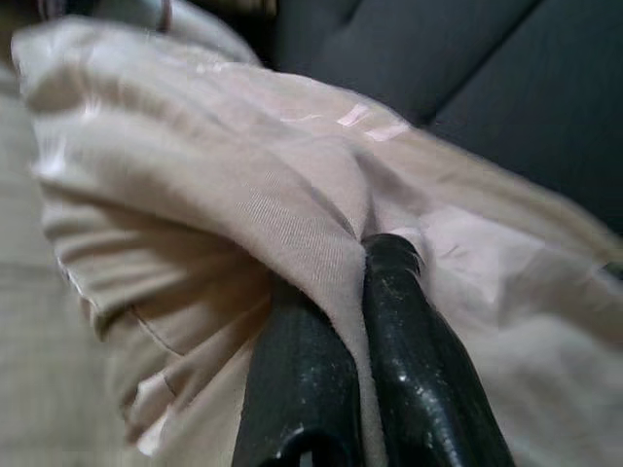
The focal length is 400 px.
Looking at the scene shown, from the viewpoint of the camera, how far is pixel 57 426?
135mm

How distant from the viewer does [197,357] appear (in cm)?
10.5

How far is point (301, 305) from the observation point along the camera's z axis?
2.53 inches

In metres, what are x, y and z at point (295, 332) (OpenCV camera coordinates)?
(-0.003, 0.015, 0.061)

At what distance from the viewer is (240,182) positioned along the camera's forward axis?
86mm

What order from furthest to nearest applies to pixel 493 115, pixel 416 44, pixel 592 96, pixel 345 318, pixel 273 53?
pixel 273 53 → pixel 416 44 → pixel 493 115 → pixel 592 96 → pixel 345 318

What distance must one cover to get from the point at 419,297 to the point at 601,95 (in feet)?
1.38

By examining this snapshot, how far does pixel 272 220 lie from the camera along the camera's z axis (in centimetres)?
7.4

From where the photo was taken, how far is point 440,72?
49.6 centimetres

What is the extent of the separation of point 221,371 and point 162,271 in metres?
0.04

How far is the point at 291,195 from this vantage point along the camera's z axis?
0.265 ft

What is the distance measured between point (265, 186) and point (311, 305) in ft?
0.10

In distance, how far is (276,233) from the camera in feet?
0.24

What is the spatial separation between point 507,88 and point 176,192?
0.45m

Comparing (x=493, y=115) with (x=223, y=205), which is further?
(x=493, y=115)

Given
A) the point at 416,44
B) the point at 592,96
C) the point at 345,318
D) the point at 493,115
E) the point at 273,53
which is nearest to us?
the point at 345,318

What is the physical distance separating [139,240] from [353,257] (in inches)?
3.35

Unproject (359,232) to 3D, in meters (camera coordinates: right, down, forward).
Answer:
(0.011, -0.001, 0.097)

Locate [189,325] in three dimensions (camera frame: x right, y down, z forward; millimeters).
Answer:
(-36, 26, 111)

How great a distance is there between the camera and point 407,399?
5.4 cm

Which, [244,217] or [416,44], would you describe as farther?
[416,44]

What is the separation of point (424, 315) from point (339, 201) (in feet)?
0.17

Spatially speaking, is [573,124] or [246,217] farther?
[573,124]
